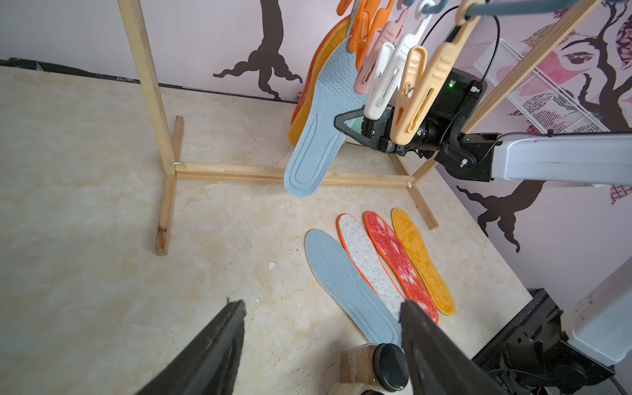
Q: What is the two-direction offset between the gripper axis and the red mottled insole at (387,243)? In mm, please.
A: In the gripper's frame, pointing the fingers straight at the red mottled insole at (387,243) calls for a shift of 155 millimeters right and 238 millimeters down.
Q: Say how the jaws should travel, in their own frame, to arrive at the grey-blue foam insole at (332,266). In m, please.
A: It's 0.026 meters right, 0.219 meters down and 0.244 meters forward in the gripper's frame.
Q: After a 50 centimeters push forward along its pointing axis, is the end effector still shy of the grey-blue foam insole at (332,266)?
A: No.
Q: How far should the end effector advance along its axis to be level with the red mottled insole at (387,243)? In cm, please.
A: 33.0 centimeters along the approach axis.
